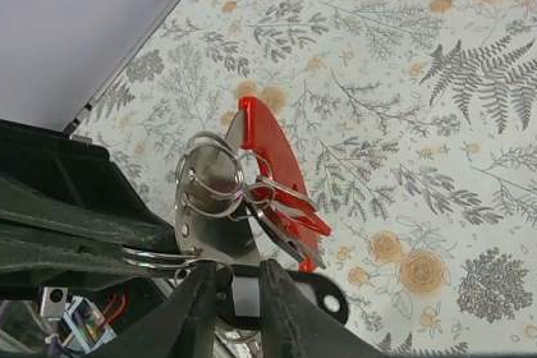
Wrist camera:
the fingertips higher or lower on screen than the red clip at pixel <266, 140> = lower
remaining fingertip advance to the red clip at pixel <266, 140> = 59 mm
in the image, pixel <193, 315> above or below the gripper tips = below
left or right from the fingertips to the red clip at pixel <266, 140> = right
